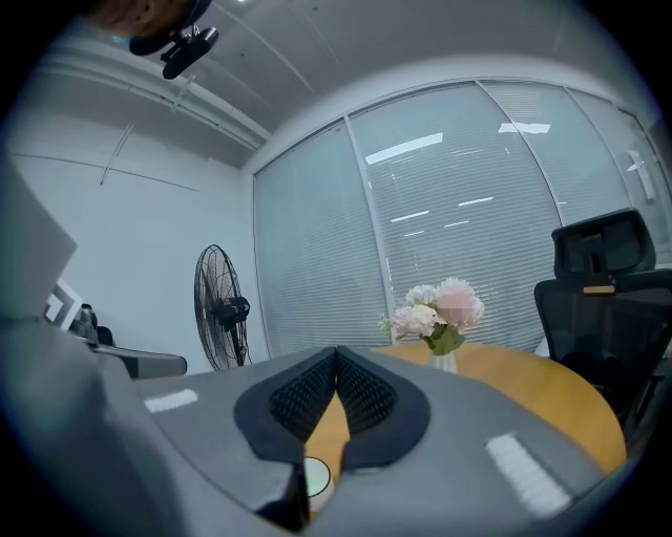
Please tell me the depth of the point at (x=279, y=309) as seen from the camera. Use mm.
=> 1235 millimetres or so.
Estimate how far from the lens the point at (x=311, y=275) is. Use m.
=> 1.097 metres or so.
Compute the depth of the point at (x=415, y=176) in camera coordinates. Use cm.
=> The point at (x=415, y=176) sits about 79.0 centimetres away.
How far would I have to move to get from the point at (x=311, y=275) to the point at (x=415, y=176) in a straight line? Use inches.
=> About 35.8 inches, straight-line.
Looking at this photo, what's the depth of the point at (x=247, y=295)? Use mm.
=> 1335 millimetres or so.
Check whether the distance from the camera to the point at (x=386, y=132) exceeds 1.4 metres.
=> no
